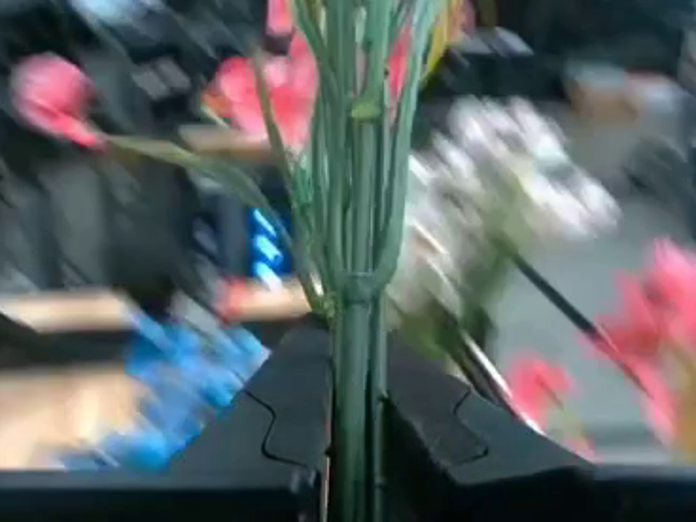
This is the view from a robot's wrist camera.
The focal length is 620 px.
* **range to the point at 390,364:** 8.4 cm.
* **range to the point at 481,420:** 6.9 cm.
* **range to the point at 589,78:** 443.2 cm.
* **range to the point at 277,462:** 5.8 cm.
